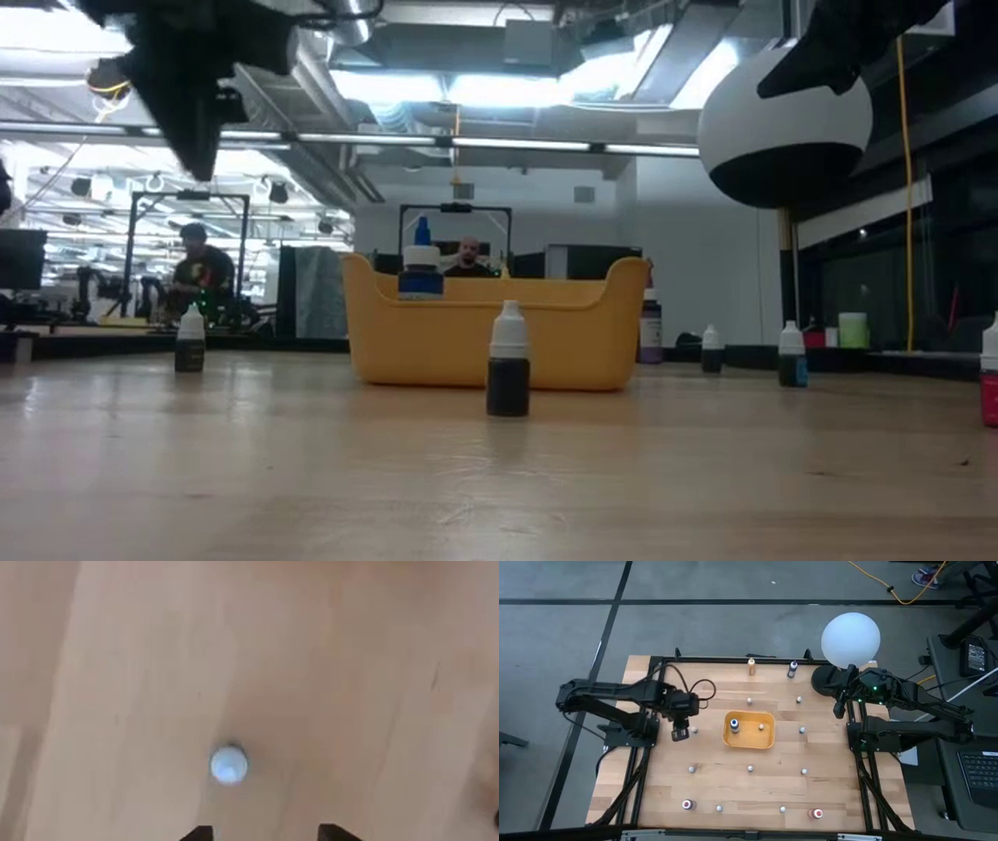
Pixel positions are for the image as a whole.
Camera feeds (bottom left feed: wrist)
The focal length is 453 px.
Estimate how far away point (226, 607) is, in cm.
24.0
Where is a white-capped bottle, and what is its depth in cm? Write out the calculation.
Position in the image: (228, 764)
Edges: (209, 764), (248, 764)
Size in the image = 248 - 209 = 39 px
Real size ≈ 2.1 cm
Distance from the camera = focal length · real size / size in the image = 453 · 2.1 / 39 = 24.4 cm
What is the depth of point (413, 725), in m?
0.250
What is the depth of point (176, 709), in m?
0.247
